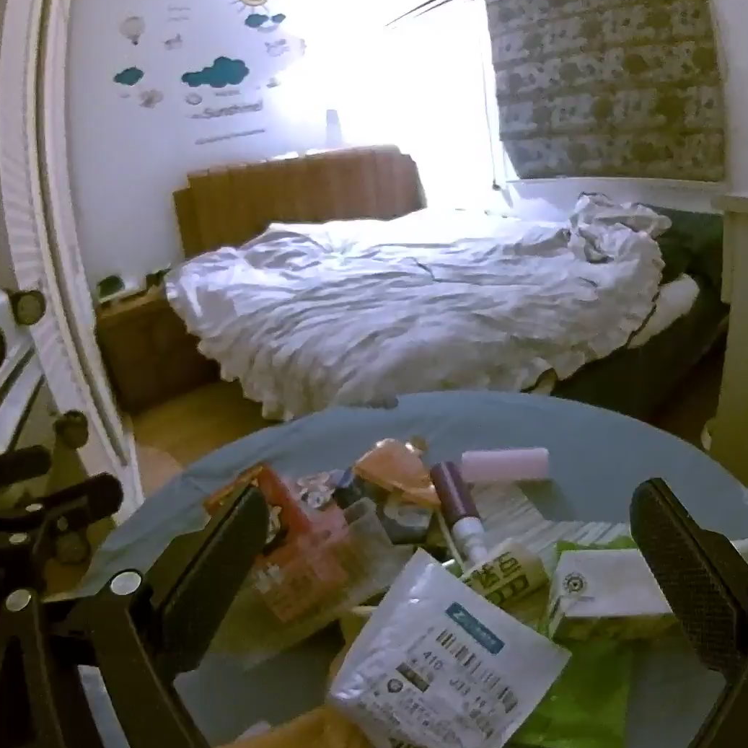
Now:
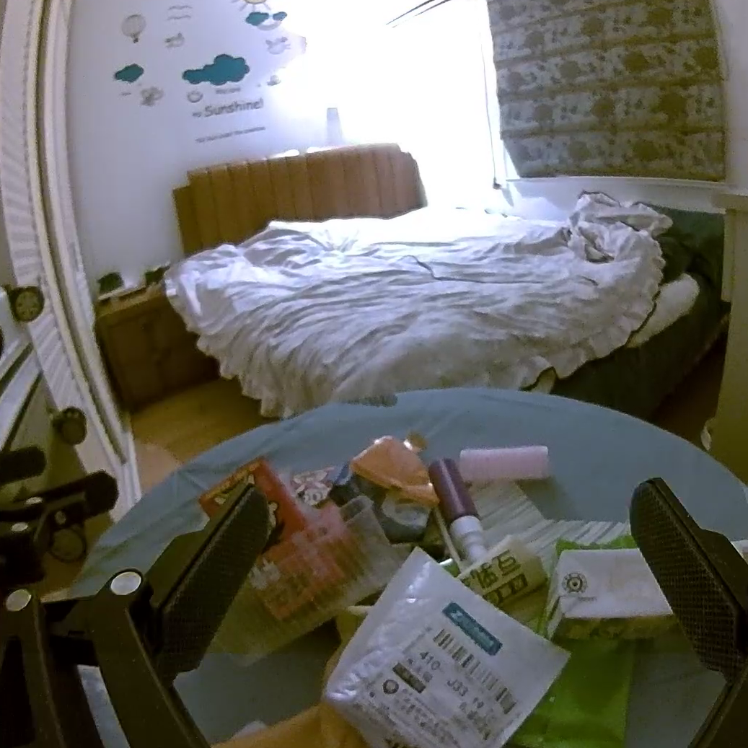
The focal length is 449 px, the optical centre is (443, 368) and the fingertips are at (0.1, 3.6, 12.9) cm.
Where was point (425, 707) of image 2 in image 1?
[429, 707]
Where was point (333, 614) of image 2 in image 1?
[337, 615]
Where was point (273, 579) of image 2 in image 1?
[276, 582]
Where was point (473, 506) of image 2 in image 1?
[475, 508]
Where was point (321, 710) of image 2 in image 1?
[325, 711]
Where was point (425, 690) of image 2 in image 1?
[429, 690]
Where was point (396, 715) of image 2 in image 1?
[399, 714]
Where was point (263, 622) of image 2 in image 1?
[267, 625]
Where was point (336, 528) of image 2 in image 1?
[339, 531]
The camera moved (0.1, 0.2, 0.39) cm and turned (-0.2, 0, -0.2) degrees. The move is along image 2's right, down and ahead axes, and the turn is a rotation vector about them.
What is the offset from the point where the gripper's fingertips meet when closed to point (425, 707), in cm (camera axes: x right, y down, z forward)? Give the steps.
Same point in image 1: (429, 707)
Lens distortion: too large to triangulate
Depth by eye: about 15.5 cm
Right of the camera: about -0.8 cm
Down from the camera: about 14.9 cm
Offset = (right, down, depth) - fingertips = (-0.8, 14.9, 15.5) - (0.1, 3.6, 12.9) = (-0.9, 11.3, 2.6) cm
Would the fingertips close on that exact spot? no
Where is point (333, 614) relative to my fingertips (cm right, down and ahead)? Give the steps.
Same point in image 1: (337, 615)
Lens distortion: too large to triangulate
Depth by eye: about 21.8 cm
Right of the camera: about -6.2 cm
Down from the camera: about 13.7 cm
Offset = (right, down, depth) - fingertips = (-6.2, 13.7, 21.8) - (0.1, 3.6, 12.9) = (-6.3, 10.1, 8.9) cm
Would the fingertips close on that exact spot? no
